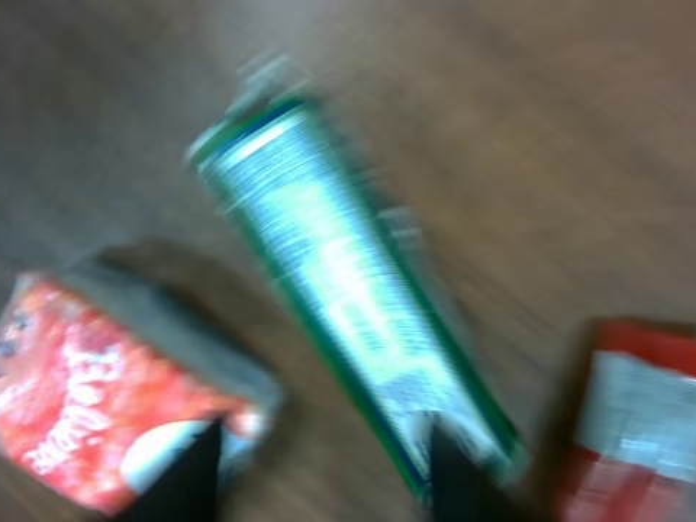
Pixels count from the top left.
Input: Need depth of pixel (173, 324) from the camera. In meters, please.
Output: 0.127 m
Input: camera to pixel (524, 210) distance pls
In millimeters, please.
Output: 128 mm
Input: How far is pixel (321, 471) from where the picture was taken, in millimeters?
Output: 145 mm
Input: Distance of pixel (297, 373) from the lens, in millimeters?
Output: 140 mm
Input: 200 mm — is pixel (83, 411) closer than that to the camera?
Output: yep
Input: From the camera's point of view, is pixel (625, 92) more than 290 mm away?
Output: nope
